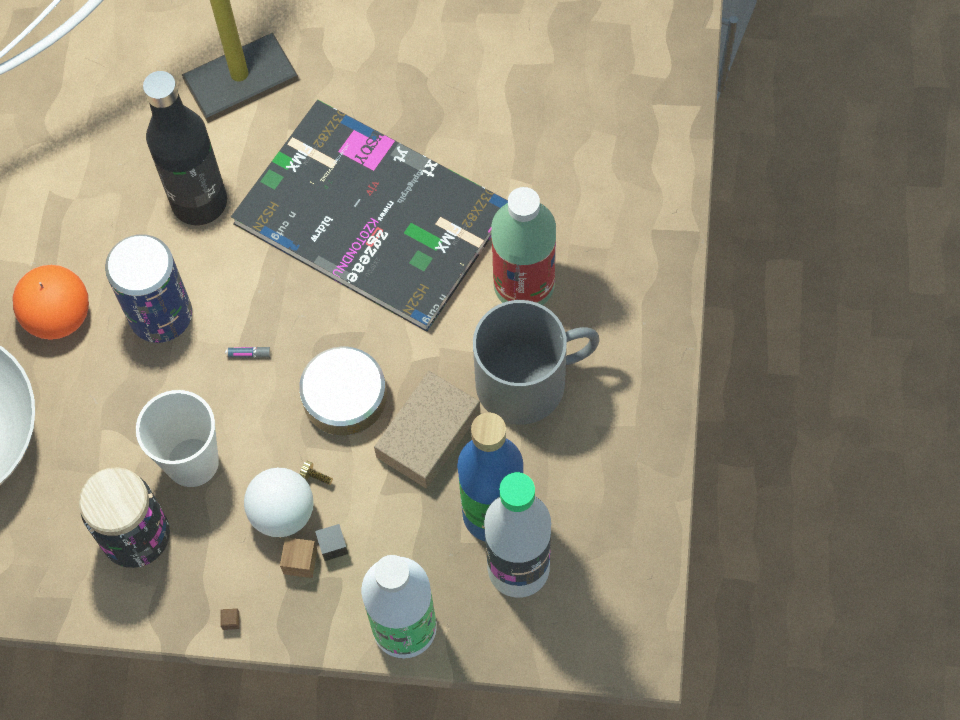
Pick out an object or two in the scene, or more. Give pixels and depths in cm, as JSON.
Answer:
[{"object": "bolt", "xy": [313, 473], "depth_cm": 183.0}, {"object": "cup", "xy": [180, 436], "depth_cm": 184.7}]

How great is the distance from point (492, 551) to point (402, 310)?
1.033 ft

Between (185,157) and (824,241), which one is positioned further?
(824,241)

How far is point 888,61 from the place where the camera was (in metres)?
2.849

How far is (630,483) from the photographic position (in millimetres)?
1832

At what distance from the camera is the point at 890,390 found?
2638 mm

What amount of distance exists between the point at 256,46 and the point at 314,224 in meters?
0.229

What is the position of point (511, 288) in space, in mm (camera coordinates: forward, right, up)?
(1864, 31, 71)

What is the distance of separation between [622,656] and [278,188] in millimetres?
604

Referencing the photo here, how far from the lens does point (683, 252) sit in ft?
6.330

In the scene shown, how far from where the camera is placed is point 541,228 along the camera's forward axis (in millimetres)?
1780

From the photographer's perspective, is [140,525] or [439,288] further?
[439,288]

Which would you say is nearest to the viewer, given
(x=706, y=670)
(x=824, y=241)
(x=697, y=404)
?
(x=697, y=404)

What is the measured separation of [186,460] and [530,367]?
1.186 ft

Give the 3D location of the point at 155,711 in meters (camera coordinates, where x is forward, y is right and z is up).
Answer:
(2.484, -0.432, -0.468)

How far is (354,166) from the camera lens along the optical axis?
1.958 m

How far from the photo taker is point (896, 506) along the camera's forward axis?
257.1 centimetres

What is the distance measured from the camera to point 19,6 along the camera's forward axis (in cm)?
206.7
